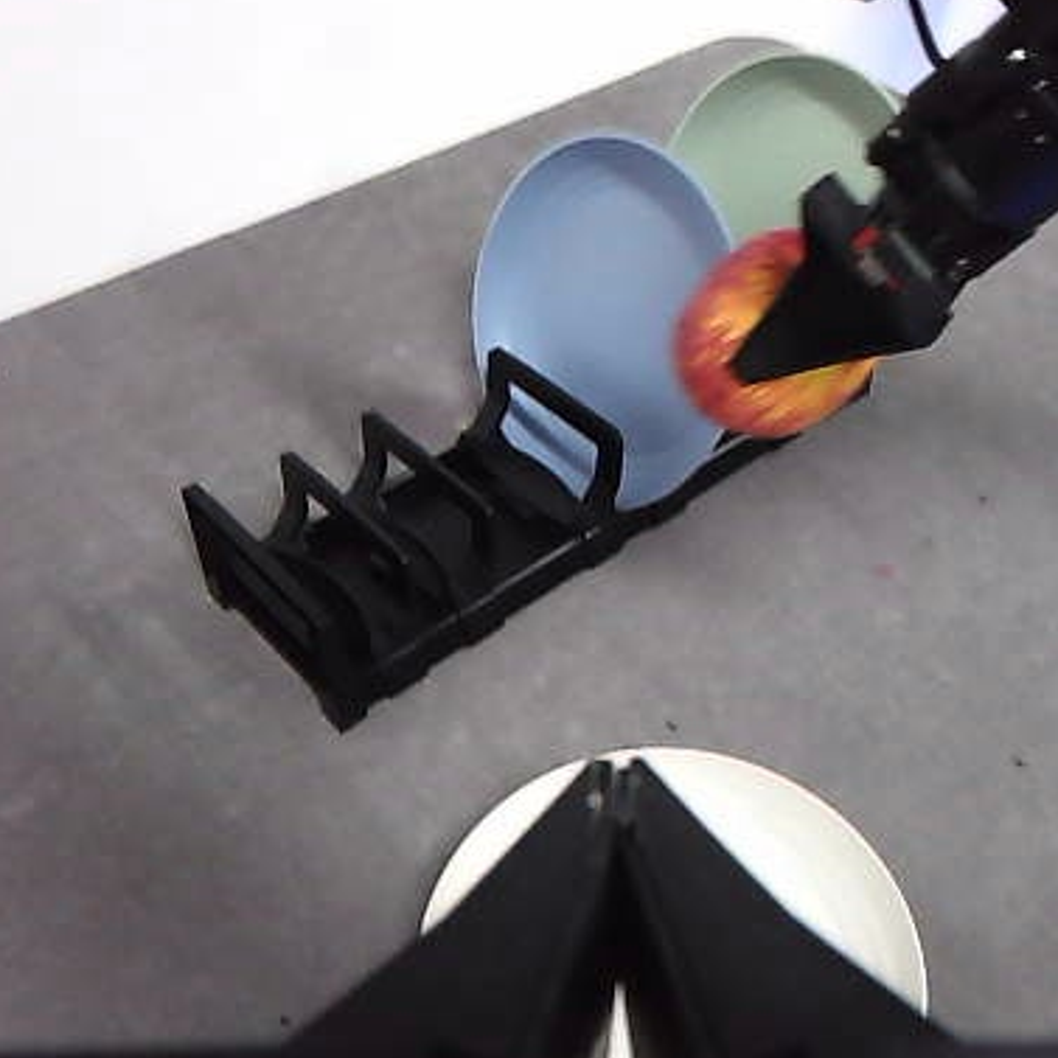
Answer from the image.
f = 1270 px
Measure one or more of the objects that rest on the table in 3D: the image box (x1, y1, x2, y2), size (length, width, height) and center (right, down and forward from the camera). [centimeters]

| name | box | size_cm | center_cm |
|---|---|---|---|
| black dish rack | [182, 348, 786, 730] | [26.4, 15.1, 7.2] | [-3.0, -1.6, 67.8] |

